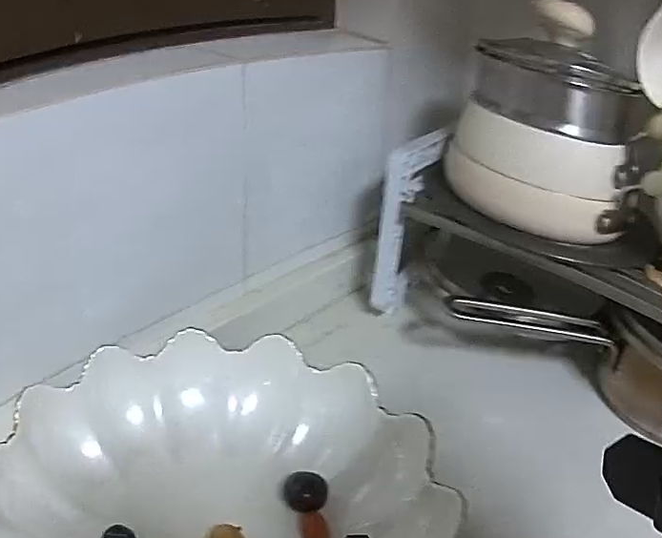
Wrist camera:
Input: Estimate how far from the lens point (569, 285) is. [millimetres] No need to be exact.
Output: The z-distance from the camera to point (569, 285) is 569 mm.
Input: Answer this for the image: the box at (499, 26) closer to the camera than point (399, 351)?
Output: I don't see the box anywhere in the frame.
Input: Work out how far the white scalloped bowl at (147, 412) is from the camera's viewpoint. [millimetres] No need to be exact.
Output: The white scalloped bowl at (147, 412) sits 380 mm from the camera.
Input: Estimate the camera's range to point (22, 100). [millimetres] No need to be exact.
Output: The distance from the camera to point (22, 100) comes out to 302 mm.
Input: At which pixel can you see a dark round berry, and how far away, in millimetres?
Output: (304, 490), 343 mm
